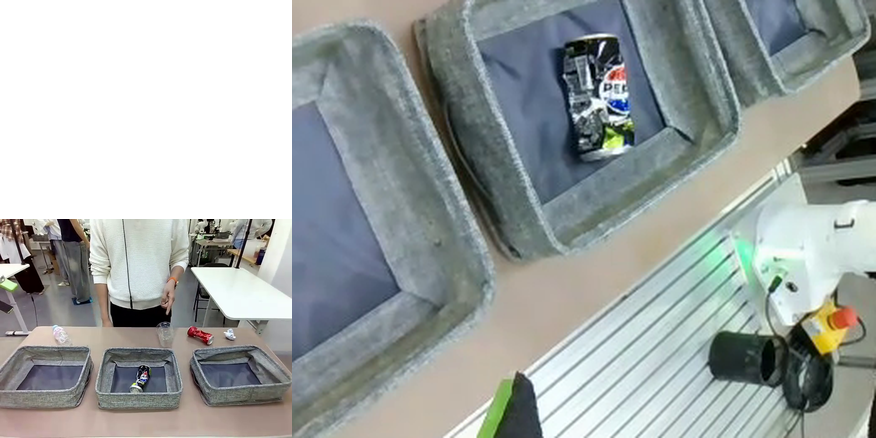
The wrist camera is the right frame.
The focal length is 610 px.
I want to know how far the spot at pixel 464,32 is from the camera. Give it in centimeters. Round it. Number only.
41
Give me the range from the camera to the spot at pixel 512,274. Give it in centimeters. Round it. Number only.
53
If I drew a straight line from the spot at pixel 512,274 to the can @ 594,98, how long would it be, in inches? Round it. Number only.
7
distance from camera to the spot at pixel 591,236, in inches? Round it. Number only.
20
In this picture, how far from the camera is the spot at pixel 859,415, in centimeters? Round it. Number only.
107
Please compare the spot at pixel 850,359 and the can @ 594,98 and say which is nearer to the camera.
can @ 594,98
